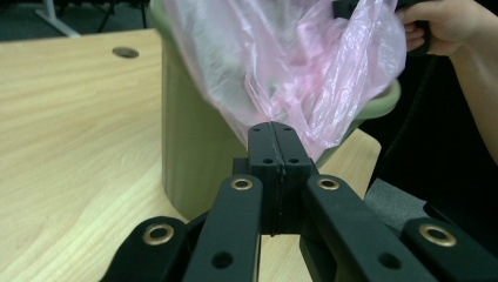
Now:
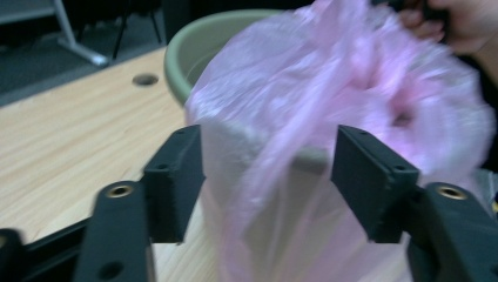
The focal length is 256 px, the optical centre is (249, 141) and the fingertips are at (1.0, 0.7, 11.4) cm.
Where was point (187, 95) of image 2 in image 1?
[171, 28]
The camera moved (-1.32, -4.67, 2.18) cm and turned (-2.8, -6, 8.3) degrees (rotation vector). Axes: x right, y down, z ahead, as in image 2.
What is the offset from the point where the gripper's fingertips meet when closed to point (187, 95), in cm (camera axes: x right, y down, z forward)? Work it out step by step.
Match in image 1: (171, 28)
Lens distortion: small
With the camera's turn undone = (171, 28) rotated by (2.8, 6, -8.3) degrees = (182, 27)
Parallax in y = 27 − 95 = -68 px
Pixels from centre = 27 − 141 = -114 px
Depth = (focal length × move down − pixels from centre × move ahead) ÷ parallax = (256 × (-4.67) − (-114) × 2.18) ÷ (-68) = (-1195.52 − (-248.52)) ÷ (-68) = -947 ÷ (-68) = 13.9 cm
Right of the camera = (x − centre x) × depth ÷ focal length = (187 − 249) × 13.9 ÷ 256 = -3.4 cm
Down from the camera = (y − centre y) × depth ÷ focal length = (95 − 141) × 13.9 ÷ 256 = -2.5 cm
Offset = (right, down, depth) − fingertips = (-3.4, -2.5, 13.9) − (1.0, 0.7, 11.4) = (-4.4, -3.2, 2.5) cm
Is that point where the fingertips would close? no
